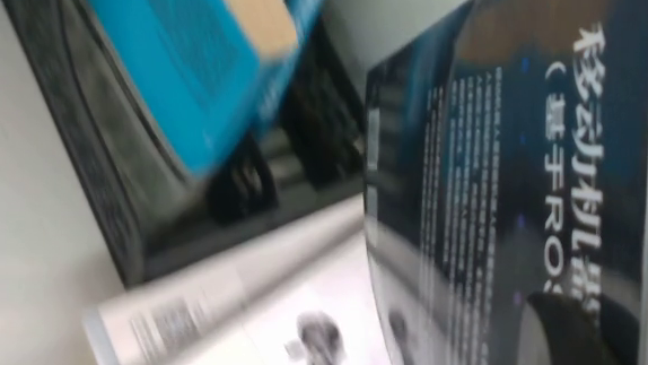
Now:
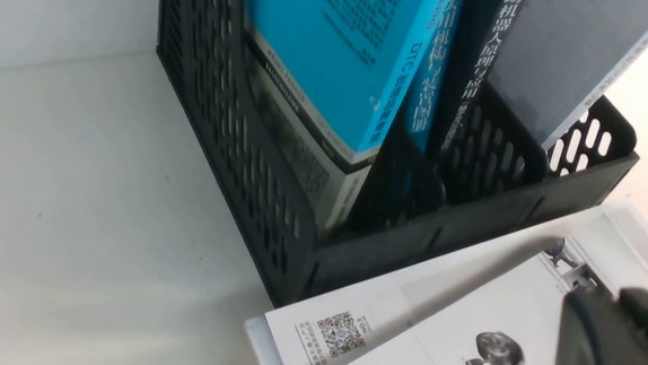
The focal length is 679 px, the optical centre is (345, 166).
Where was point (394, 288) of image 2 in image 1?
[231, 269]
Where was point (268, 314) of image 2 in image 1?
[101, 308]
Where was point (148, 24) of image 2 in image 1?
out of view
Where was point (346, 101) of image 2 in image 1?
[180, 125]
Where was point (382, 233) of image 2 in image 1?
[217, 236]
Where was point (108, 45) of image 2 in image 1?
out of view
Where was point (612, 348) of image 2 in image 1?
on the gripper
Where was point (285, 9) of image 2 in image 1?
[118, 13]
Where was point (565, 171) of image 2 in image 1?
hidden
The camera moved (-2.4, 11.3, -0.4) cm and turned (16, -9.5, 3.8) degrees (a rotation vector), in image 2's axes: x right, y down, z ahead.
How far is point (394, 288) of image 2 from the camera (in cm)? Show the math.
Match in image 1: (231, 269)
Lens distortion: small
Without the rotation = (231, 269) rotated by (-16, 9.5, -3.8) degrees = (355, 479)
Disparity in y = 479 - 288 = 191 px
Pixels from centre = 479 - 166 = 313 px
Depth = (focal length * move down - pixels from centre * move ahead) / disparity = (679 * 11.3 - 313 * (-0.4)) / 191 = (7672.7 - (-125.2)) / 191 = 7797.9 / 191 = 40.8 cm
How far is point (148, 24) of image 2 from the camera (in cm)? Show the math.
Match in image 1: out of view, so can't triangulate
Depth by eye: about 53.4 cm
